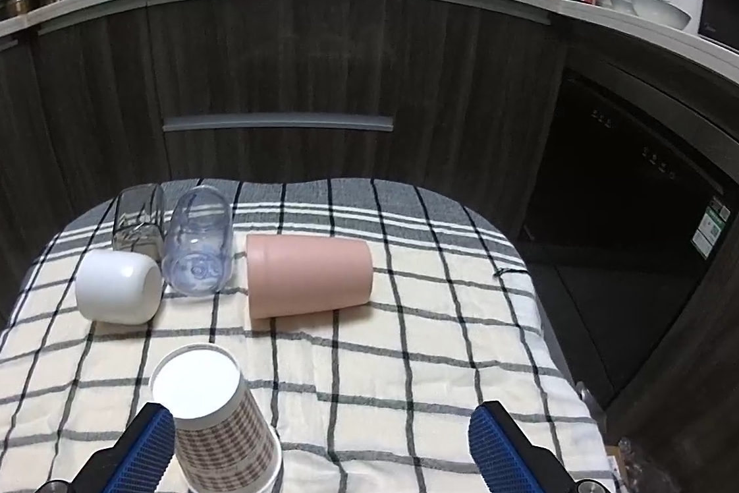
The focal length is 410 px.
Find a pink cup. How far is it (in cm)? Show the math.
Location: (295, 275)
Opposite edges: (248, 276), (372, 269)
Span in the image = √((372 - 248)² + (276 - 269)²) = 124 px
True span ≈ 10.3 cm
Depth = focal length · true span / span in the image = 410 · 10.3 / 124 = 34.1 cm
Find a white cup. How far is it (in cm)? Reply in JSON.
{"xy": [116, 285], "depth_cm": 31.2}
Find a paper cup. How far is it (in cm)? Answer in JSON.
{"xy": [229, 454], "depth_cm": 20.8}
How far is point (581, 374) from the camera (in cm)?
72.0
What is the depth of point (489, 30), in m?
0.723
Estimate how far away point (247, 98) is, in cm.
88.3
